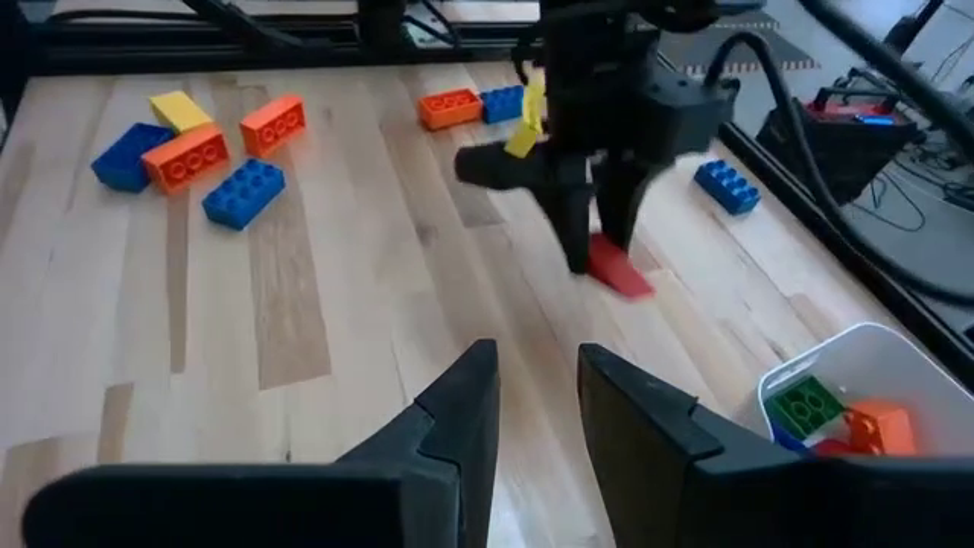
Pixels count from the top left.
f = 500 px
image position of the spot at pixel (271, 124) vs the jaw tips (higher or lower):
higher
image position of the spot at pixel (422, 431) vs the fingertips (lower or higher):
lower
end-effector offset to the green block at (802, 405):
right by 20 cm; down by 15 cm; forward by 19 cm
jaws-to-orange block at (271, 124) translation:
left by 22 cm; up by 3 cm; forward by 39 cm
